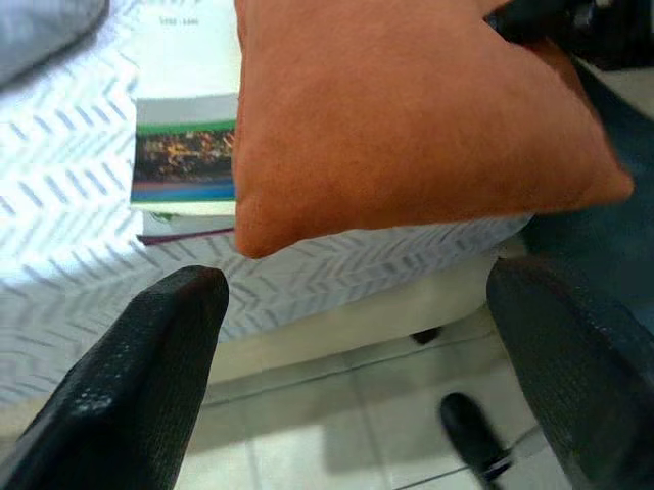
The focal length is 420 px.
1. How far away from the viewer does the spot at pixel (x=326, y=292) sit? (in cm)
Its depth is about 41.5cm.
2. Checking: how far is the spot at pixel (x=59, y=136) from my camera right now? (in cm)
Its depth is about 33.6cm.
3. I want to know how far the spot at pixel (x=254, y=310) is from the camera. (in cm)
About 40.1cm from the camera.
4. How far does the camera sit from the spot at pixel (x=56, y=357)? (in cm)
Around 36.9cm.
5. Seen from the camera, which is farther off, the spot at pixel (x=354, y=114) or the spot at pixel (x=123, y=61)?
The spot at pixel (x=123, y=61) sits farther back.
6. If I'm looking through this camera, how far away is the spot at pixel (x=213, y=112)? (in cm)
Estimated at 34.8cm.
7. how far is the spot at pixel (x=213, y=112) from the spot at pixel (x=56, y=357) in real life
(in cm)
26.1cm or so.
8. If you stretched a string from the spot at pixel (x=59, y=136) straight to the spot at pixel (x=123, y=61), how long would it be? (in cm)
roughly 10.0cm
